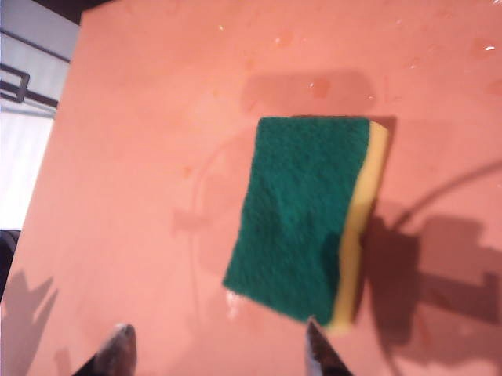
Query: Ignore everything else; how wide is the sponge near column 295, row 262? Answer in meters. Round it. Leave out the unit.
Result: 0.07
Query: The sponge near column 295, row 262, length end to end? Answer in meters. Round it. Leave out the unit.
Result: 0.10
